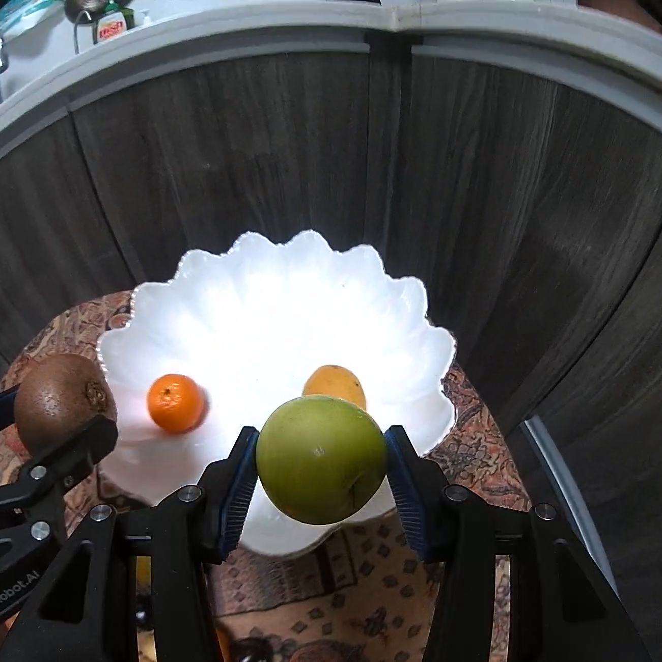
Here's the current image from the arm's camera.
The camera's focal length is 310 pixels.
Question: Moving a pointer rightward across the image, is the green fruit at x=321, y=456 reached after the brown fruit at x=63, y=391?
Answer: yes

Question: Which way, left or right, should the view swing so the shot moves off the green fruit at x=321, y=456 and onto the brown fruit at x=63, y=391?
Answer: left

